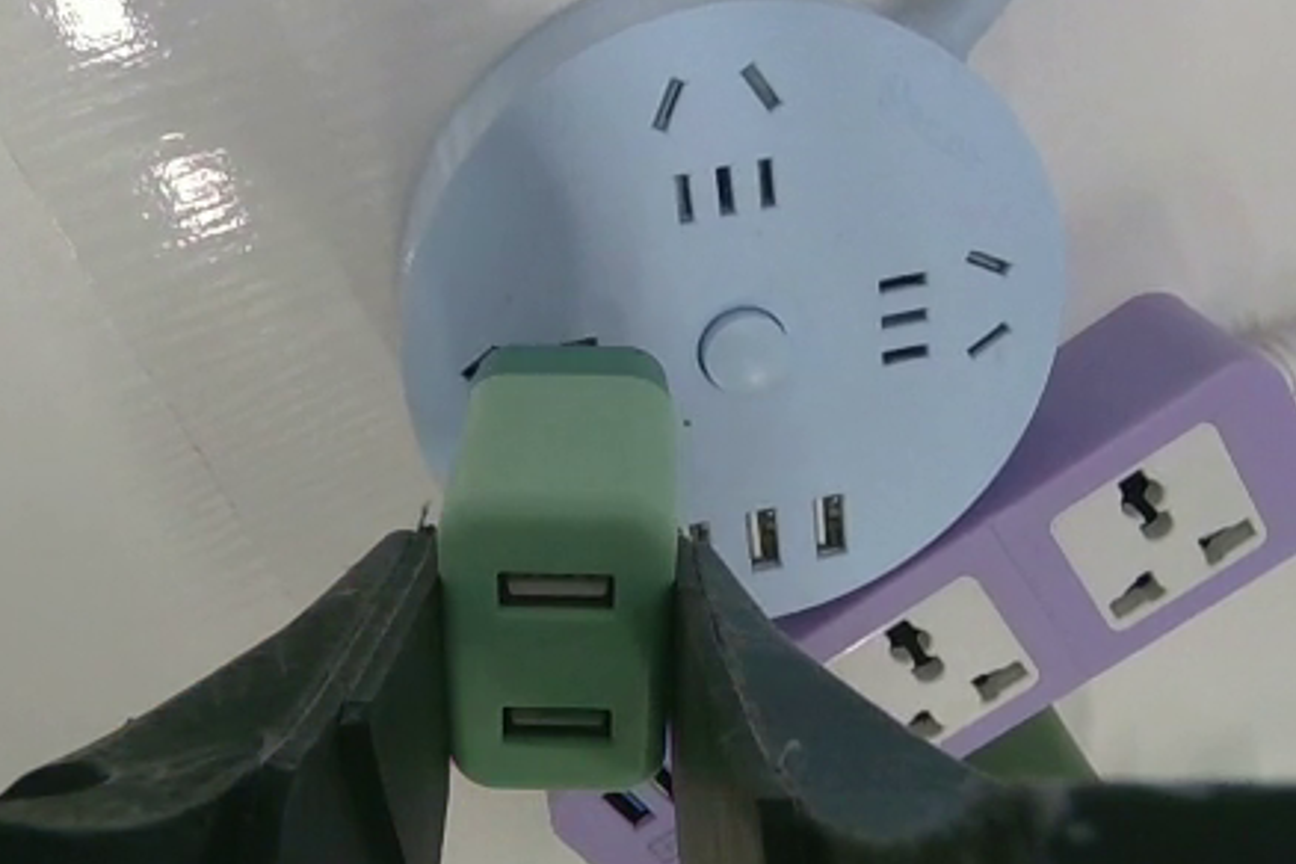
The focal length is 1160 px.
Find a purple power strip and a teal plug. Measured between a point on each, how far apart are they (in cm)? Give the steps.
Purple power strip: at (1155, 374), depth ≈ 20.5 cm
Teal plug: at (563, 489), depth ≈ 13.3 cm
Gap across the image ≈ 10.4 cm
Depth gap = 20.5 − 13.3 = 7.2 cm
Total distance = √(gap across the image² + depth gap²) = √(10.4² + 7.2²) = 12.6 cm
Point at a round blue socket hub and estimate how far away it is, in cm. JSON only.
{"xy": [720, 173], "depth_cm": 17.2}
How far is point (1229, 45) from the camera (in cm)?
20.2
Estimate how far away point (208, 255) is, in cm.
19.6
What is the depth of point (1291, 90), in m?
0.21
